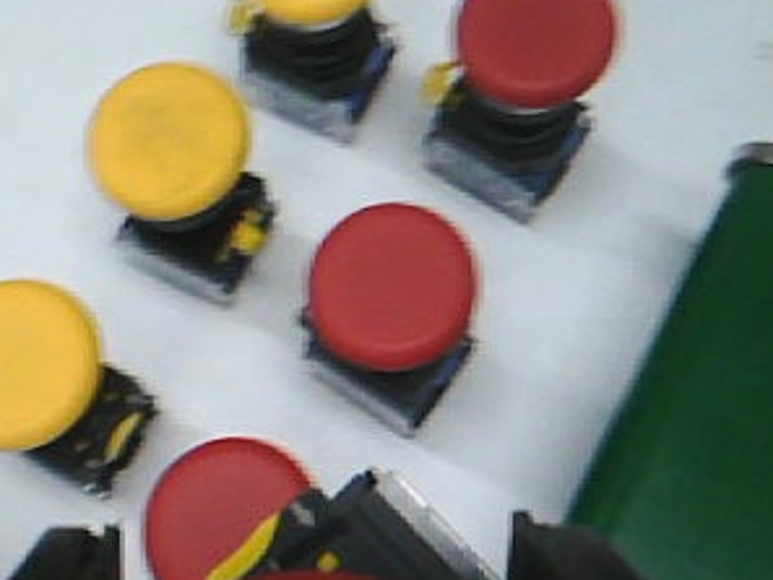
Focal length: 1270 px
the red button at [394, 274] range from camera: 27.8 cm
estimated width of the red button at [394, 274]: 3.6 cm
